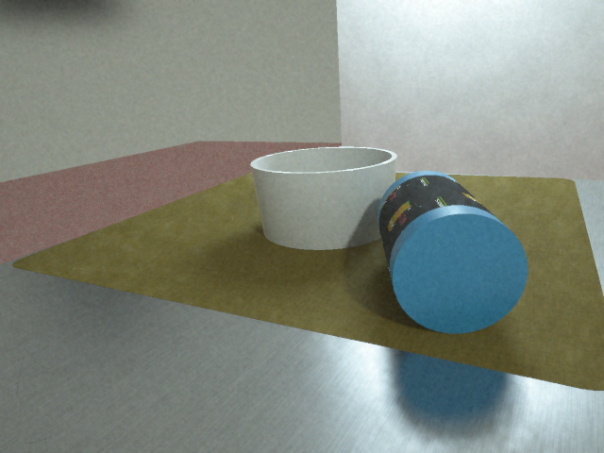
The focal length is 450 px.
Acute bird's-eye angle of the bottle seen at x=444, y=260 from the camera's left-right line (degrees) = 85
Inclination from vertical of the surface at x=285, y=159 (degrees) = 4
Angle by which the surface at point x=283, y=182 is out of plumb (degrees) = 4
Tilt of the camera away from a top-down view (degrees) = 72
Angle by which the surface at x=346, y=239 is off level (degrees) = 84
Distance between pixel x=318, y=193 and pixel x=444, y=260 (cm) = 14
